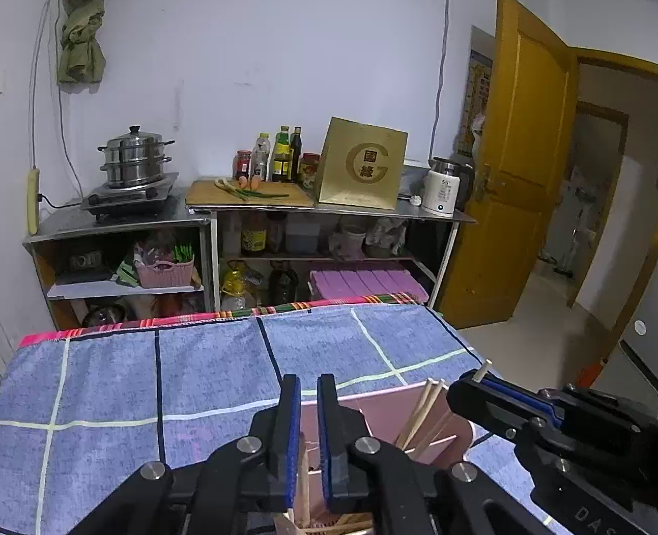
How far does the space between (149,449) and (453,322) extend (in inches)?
68.05

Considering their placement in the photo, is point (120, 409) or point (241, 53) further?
point (241, 53)

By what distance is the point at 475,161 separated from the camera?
1.377 metres

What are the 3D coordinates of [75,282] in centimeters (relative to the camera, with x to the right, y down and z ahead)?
(-100.2, 2.9, 94.2)

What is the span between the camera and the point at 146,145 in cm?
93.2

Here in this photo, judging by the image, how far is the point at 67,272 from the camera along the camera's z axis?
3.073 feet

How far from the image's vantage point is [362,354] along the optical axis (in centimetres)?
45.9

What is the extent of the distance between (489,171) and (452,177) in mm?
305

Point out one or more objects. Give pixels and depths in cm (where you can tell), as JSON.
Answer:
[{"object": "steamer pot", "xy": [135, 155], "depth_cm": 91.2}, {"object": "chopstick", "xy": [303, 476]}, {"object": "yellow door", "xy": [519, 175], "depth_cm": 138.6}, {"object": "cloth-covered table", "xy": [122, 384], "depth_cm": 32.2}, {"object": "pink plastic holder", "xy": [396, 407], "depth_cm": 23.4}]

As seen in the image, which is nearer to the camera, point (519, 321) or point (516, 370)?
point (516, 370)

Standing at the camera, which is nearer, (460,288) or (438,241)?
(438,241)

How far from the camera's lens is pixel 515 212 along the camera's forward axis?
1492 millimetres

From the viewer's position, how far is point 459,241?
56.25 inches

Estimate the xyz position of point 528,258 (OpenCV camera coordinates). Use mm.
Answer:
(1296, -91, 1736)

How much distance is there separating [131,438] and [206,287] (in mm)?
882

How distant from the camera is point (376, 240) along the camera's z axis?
5.095 feet

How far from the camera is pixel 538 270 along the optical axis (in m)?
2.951

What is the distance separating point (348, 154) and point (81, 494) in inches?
43.76
